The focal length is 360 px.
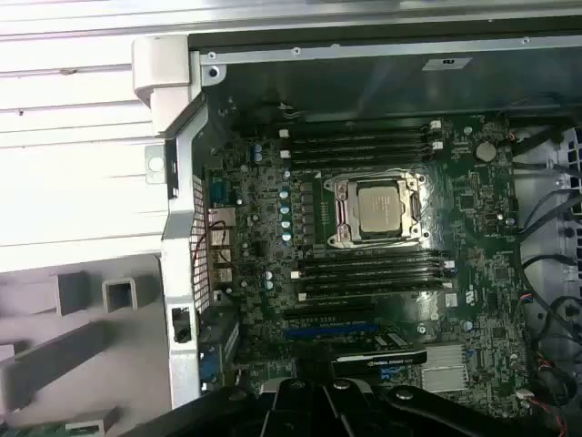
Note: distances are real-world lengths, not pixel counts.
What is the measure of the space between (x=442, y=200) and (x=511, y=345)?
0.529ft

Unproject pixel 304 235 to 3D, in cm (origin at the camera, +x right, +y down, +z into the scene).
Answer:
(1.4, 1.1, 35.6)

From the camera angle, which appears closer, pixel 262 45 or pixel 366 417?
pixel 366 417

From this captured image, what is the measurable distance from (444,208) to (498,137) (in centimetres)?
9.3

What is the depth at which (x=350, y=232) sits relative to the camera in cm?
35.5

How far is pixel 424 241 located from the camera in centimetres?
36.0

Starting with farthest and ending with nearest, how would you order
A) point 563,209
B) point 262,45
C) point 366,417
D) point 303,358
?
point 563,209
point 262,45
point 303,358
point 366,417

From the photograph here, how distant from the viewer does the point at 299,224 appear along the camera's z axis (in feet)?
1.172

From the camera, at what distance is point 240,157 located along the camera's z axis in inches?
14.17

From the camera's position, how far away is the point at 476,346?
0.358 metres

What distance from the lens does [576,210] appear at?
35.6cm

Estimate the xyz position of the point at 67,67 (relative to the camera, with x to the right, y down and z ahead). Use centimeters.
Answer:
(-23.4, -16.5, 37.6)

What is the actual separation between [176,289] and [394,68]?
0.669 feet

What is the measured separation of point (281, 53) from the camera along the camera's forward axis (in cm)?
21.2

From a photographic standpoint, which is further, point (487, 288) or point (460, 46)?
point (487, 288)

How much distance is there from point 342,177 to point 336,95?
0.288 ft

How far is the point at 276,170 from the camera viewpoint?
1.179ft

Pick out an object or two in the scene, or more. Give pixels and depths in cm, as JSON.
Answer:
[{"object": "green motherboard", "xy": [473, 208], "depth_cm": 36.3}]
